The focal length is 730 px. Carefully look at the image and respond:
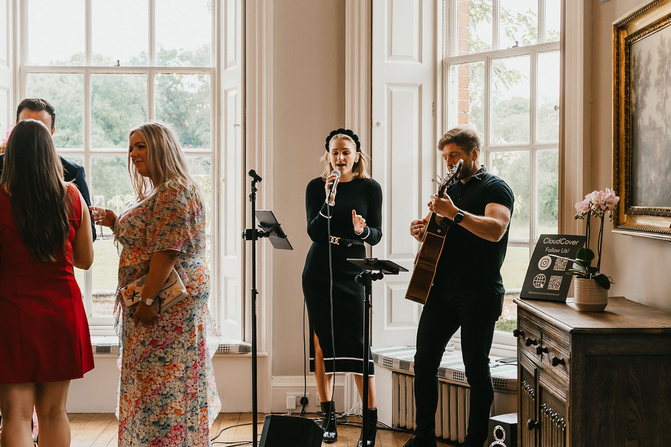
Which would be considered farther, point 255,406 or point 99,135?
point 99,135

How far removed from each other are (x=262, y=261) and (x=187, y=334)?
1.54 metres

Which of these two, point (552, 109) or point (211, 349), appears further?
point (552, 109)

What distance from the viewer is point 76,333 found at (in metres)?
2.61

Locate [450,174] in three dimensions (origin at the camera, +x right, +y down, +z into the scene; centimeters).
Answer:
(53, -23, 341)

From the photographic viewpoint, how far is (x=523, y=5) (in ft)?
14.0

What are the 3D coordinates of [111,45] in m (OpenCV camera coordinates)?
(-1.50, -1.19, 4.85)

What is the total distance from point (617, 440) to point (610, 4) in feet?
6.85

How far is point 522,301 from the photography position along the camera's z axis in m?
3.06

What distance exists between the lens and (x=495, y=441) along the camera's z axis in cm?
337

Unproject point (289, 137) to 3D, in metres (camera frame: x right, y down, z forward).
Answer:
(-0.28, -0.53, 4.52)

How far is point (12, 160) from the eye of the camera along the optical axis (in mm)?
2506

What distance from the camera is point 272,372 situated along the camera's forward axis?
4546mm

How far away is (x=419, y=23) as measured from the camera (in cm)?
455

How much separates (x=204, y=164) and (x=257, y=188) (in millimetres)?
612

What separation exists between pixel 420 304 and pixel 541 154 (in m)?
1.12

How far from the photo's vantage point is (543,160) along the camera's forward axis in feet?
13.8

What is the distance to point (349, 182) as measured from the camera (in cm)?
392

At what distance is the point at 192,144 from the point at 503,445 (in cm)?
281

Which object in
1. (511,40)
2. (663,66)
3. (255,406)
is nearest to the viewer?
(663,66)

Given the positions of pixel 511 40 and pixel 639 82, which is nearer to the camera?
pixel 639 82

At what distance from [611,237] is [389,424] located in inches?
66.4

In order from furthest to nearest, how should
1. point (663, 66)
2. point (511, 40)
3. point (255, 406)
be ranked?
point (511, 40) > point (255, 406) > point (663, 66)
